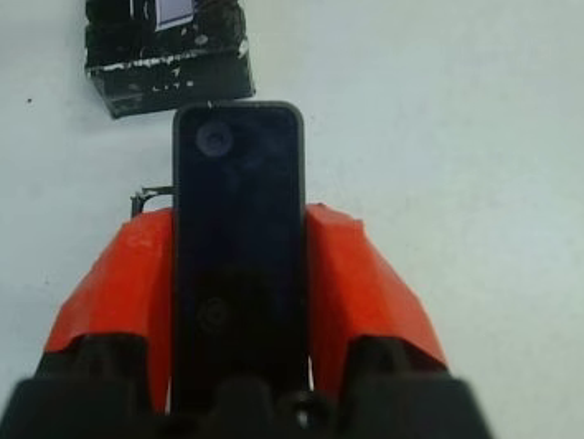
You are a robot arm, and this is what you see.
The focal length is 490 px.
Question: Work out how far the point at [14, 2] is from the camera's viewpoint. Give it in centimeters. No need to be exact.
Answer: The point at [14, 2] sits about 21 centimeters away.

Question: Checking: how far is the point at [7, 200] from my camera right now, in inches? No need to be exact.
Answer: Roughly 7 inches from the viewpoint.

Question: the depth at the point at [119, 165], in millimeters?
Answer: The camera is 175 millimeters from the point at [119, 165].

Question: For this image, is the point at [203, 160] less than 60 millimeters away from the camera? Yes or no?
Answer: no

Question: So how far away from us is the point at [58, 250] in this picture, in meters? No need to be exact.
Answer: Its depth is about 0.16 meters.

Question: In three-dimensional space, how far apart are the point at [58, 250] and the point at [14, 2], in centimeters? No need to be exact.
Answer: Estimated: 12 centimeters.

